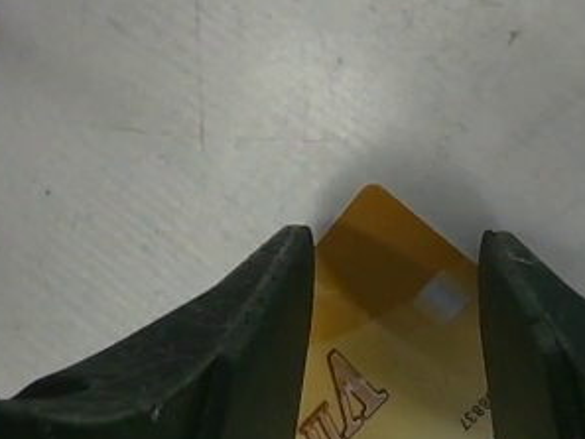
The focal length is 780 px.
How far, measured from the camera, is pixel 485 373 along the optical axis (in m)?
0.141

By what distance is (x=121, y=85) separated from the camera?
0.164m

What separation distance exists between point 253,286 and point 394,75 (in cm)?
5.4

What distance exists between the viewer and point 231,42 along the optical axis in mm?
152

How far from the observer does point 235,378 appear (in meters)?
0.084

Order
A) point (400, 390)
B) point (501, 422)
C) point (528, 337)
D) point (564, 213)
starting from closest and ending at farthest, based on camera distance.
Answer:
point (528, 337) → point (501, 422) → point (564, 213) → point (400, 390)

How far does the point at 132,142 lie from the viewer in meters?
0.167

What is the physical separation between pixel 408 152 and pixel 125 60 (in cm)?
6.1

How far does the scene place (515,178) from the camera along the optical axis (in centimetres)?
14.2

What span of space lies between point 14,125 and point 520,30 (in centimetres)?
10.9

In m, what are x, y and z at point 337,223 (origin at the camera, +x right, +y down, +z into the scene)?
(0.009, 0.001, 0.156)

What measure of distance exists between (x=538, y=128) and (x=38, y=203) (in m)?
0.109

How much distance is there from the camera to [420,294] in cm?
15.5

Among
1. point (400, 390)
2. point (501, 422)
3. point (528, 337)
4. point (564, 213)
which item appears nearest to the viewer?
point (528, 337)

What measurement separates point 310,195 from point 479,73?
0.042 meters

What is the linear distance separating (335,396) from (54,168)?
7.8cm

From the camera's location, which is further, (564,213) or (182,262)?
(182,262)

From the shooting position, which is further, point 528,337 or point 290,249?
point 290,249

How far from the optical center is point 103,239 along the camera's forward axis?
17.7 cm

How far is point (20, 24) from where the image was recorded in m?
0.167

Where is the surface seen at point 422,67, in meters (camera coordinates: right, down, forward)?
(0.024, -0.028, 0.141)

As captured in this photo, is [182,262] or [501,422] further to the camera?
[182,262]

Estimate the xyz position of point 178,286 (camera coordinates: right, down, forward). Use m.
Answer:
(-0.024, 0.014, 0.174)
